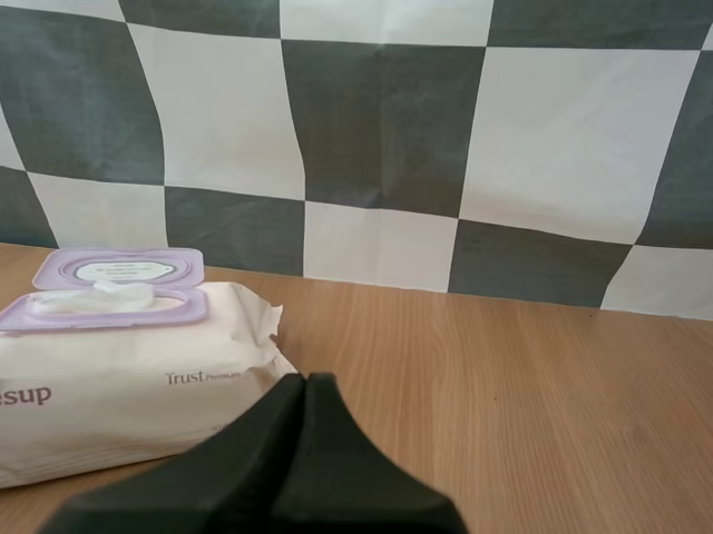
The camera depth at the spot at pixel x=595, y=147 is 350 mm.
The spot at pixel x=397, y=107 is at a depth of 354 mm.
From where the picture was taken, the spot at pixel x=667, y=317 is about 431 mm away.
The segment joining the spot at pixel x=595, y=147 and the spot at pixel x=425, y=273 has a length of 192 mm.
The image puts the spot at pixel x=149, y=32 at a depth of 375 mm.
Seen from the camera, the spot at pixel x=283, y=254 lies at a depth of 469 mm.
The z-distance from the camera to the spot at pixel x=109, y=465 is 250 mm.
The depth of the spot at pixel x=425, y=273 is 454 mm.
